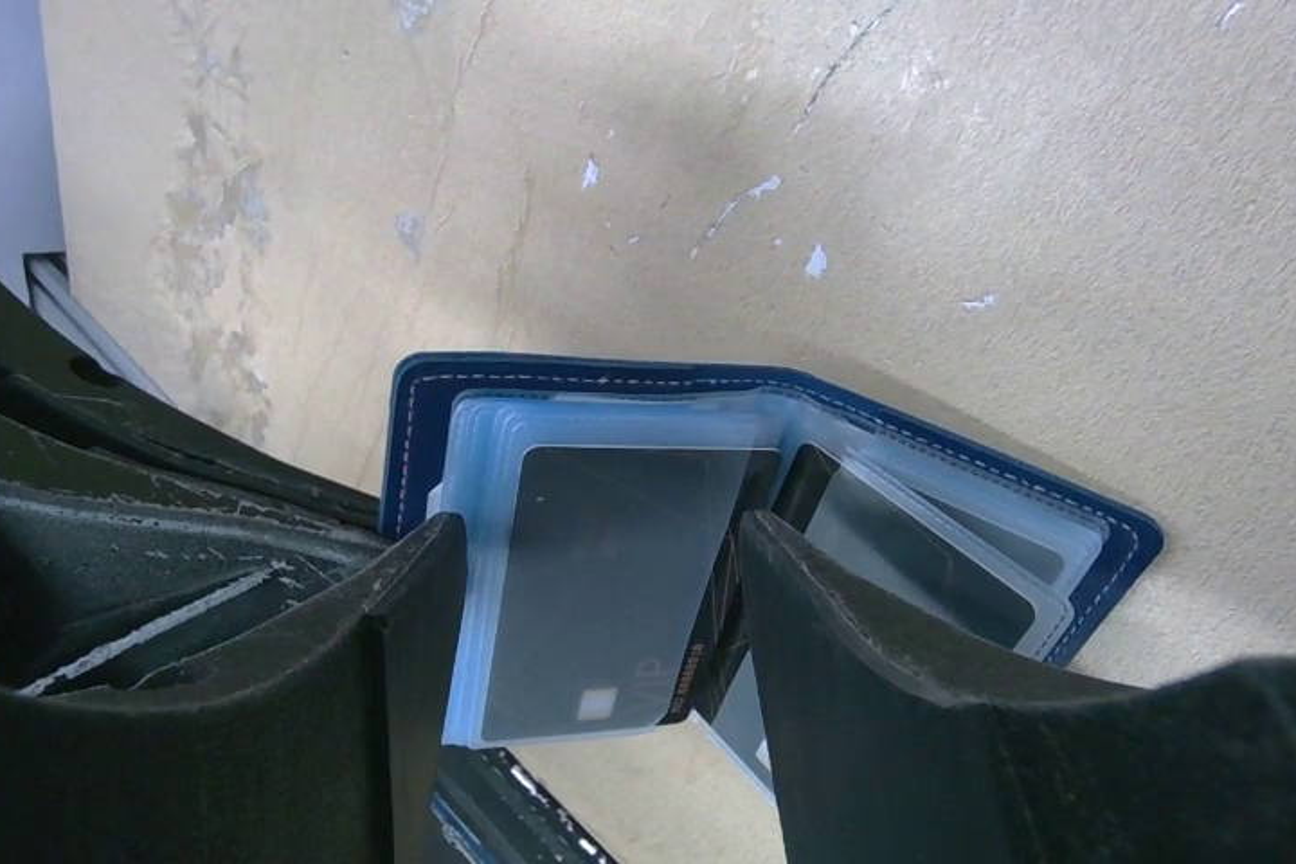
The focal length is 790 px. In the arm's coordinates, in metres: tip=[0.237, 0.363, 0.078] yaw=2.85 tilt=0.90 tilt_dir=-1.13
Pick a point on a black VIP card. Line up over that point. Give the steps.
Black VIP card: pixel (625, 508)
Where the gripper would land: (635, 510)
Error right in the image ≈ -0.002 m
Error up in the image ≈ 0.000 m
Image right, in the arm's axes = (cos(yaw), sin(yaw)) = (cos(2.85), sin(2.85)) = (-0.958, 0.287)
Image up, in the arm's axes = (-sin(yaw), cos(yaw)) = (-0.287, -0.958)
Move = error right × image right + error up × image up = -0.002 × (-0.958, 0.287) + 0.000 × (-0.287, -0.958) = (0.002, -0.001) m
Goal = tip + move = (0.237, 0.363) + (0.002, -0.001) = (0.239, 0.362) m
Length of the move = √(0.002² + (-0.001)²) = 0.002 m
Already lined up (within 0.02 m)? 0.002 < 0.02, so yes
